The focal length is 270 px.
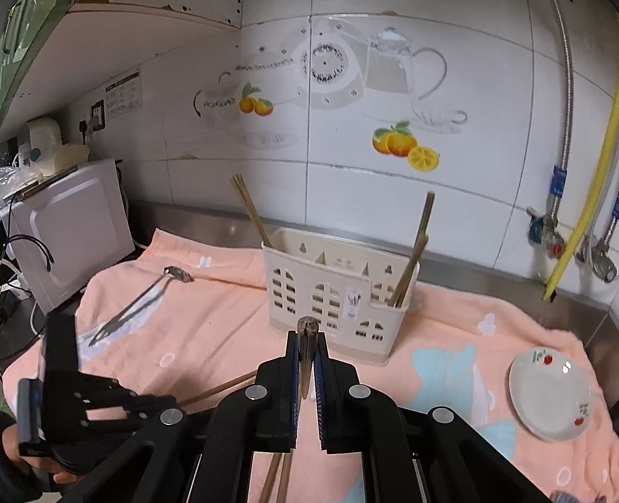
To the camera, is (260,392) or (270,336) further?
(270,336)

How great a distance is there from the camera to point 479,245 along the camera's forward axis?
14.40 inches

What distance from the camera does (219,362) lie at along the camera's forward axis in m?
0.34

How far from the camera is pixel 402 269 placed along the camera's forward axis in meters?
0.33

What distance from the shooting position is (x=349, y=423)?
0.222 feet

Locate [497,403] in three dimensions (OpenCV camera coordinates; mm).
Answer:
(270, 207, 271)

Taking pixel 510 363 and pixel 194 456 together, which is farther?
pixel 510 363

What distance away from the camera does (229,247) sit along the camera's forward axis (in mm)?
518

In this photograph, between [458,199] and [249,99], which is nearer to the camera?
[458,199]

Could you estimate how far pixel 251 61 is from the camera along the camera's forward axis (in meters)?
0.36

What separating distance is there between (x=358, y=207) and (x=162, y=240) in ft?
1.45

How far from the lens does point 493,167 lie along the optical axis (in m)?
0.31

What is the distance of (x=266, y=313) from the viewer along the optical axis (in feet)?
1.42

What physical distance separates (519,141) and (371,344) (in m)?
0.36

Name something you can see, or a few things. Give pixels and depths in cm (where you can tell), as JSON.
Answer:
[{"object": "white microwave", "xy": [69, 232]}, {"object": "white plate", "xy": [548, 396]}, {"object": "holder", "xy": [329, 307], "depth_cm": 33.0}]

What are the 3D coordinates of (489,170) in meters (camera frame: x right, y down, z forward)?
(0.256, -0.119, 0.313)

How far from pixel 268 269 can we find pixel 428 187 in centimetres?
25.7

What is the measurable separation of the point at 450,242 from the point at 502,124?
203 millimetres
